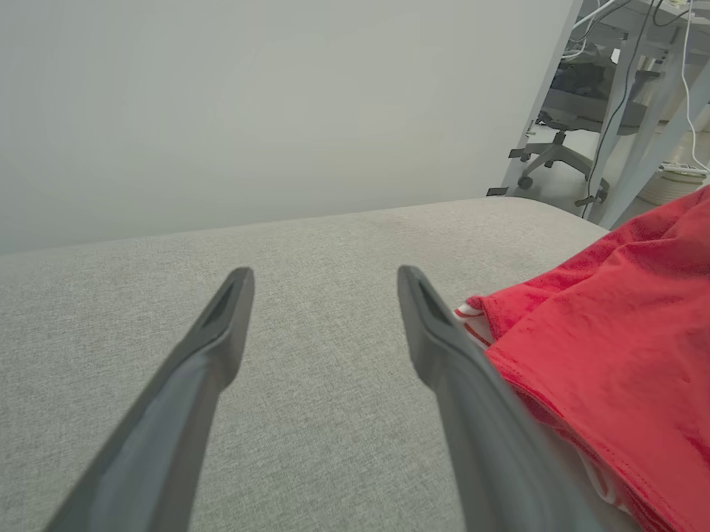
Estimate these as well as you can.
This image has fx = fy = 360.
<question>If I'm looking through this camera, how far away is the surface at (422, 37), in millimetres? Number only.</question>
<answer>535</answer>
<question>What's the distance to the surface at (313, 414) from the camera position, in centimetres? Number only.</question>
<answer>20.0</answer>
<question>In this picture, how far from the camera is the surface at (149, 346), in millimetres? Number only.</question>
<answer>214</answer>
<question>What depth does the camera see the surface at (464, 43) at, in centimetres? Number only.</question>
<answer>57.6</answer>
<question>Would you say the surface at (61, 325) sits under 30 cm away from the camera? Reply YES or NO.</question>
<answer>YES</answer>
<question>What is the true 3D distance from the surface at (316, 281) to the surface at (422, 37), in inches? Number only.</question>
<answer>17.5</answer>
